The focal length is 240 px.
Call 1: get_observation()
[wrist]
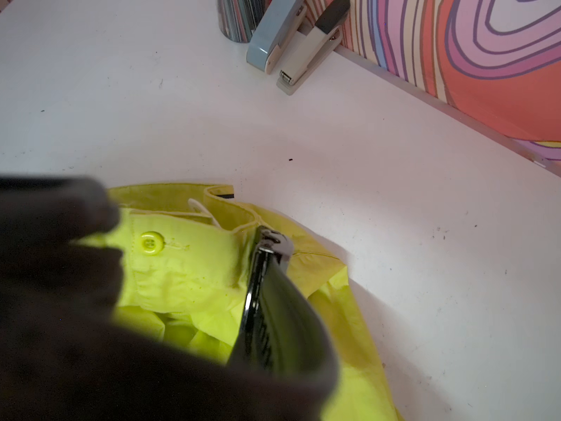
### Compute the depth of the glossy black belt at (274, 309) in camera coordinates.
7.5cm or so.

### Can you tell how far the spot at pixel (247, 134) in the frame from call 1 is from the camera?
About 38.1cm from the camera.

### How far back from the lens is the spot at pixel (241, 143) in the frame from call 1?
It's roughly 37.7cm from the lens.

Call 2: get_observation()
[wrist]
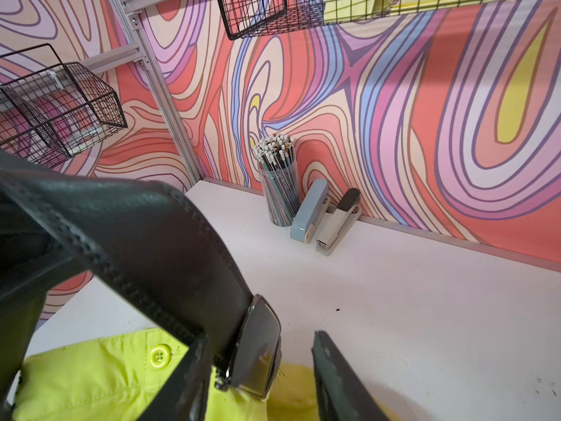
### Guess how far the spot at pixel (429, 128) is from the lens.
Its depth is about 42.2cm.

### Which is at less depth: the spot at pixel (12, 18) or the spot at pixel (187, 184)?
The spot at pixel (12, 18) is in front.

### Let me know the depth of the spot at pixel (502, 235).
46.2cm or so.

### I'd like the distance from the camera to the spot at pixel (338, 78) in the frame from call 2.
44.0cm or so.

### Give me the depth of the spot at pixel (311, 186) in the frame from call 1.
37.9cm.

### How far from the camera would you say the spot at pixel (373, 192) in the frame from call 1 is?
I'd say 38.9cm.

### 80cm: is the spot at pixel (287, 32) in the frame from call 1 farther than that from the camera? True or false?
false

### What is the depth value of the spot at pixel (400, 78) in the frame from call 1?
About 45.0cm.

